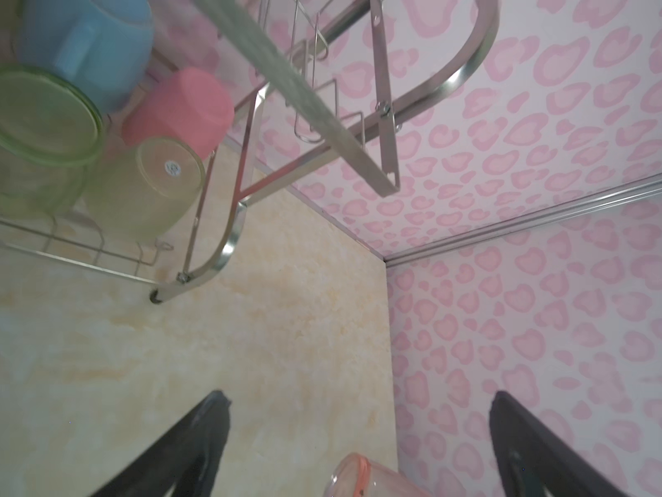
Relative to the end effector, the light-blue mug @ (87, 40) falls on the left.
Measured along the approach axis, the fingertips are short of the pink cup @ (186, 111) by 23.5 cm.
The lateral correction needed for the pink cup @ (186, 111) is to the left.
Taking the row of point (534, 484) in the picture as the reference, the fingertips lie above it.
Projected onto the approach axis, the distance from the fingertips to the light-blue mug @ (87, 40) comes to 20.6 cm.
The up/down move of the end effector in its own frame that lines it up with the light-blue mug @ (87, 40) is 12.7 cm up.
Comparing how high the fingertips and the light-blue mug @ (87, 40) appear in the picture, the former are lower.
